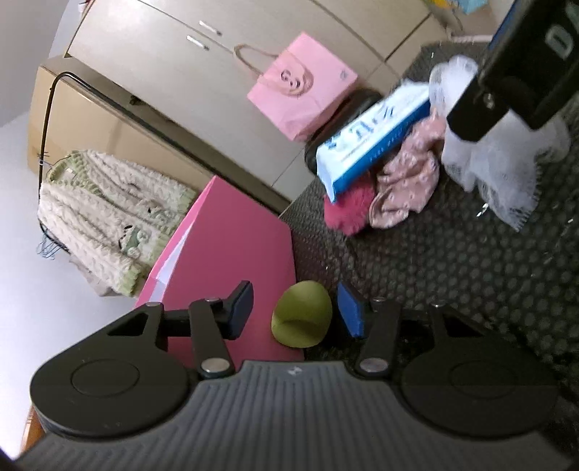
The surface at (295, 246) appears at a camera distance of 0.300 m.
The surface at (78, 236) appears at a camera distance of 0.744 m.
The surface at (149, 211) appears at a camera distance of 1.008 m.
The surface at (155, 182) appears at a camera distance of 1.047 m.
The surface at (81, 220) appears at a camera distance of 0.772 m.
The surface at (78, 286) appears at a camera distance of 1.116 m.
